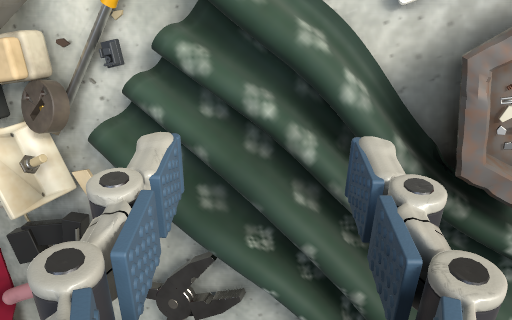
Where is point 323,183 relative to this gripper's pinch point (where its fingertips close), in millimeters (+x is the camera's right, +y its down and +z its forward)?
(32, 3, 94)

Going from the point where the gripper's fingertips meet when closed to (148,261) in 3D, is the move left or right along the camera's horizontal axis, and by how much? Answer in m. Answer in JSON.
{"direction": "left", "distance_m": 0.030}

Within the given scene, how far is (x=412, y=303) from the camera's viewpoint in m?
0.11

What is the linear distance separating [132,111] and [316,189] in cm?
12.3

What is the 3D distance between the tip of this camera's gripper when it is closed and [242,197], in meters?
0.14

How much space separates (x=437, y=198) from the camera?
0.12m

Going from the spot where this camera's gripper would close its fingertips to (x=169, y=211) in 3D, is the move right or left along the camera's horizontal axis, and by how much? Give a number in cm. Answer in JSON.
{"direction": "left", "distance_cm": 2.9}

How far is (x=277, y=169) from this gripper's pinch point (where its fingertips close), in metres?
0.12

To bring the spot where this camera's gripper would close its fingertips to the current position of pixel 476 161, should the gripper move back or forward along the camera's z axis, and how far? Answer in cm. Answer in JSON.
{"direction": "forward", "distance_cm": 5.1}

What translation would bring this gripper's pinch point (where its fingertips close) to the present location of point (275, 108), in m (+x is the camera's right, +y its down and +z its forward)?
(0.007, -0.036, 0.094)

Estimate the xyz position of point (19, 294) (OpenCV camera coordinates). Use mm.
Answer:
(-181, 103, 346)

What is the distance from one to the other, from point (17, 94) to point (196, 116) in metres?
0.14

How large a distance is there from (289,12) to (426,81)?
77mm

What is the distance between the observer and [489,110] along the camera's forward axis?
185mm

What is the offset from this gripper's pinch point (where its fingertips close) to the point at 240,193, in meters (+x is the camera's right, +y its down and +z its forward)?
(-0.011, 0.009, 0.111)

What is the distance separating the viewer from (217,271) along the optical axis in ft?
0.98

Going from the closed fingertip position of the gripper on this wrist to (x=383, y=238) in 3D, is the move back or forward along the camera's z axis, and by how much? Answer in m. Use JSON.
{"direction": "back", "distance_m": 0.026}

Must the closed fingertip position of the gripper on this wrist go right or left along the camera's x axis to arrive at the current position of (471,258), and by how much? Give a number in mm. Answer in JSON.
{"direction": "right", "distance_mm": 43}

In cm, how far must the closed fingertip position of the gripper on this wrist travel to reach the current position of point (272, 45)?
10.3

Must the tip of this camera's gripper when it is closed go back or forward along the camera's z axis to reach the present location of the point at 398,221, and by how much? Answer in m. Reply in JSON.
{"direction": "back", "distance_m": 0.031}
